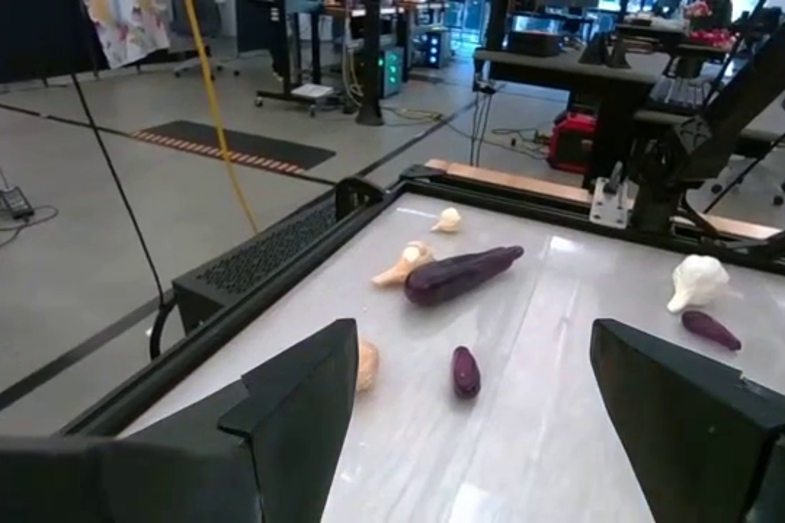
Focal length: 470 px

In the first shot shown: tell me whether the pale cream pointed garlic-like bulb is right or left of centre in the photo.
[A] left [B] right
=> [B] right
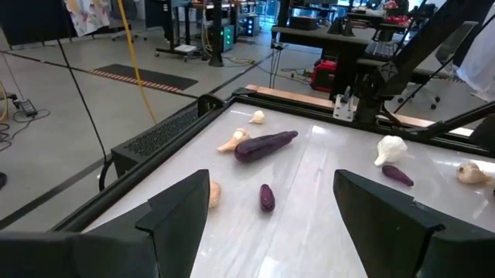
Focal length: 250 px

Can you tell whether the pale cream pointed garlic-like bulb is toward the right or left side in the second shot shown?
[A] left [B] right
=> [B] right
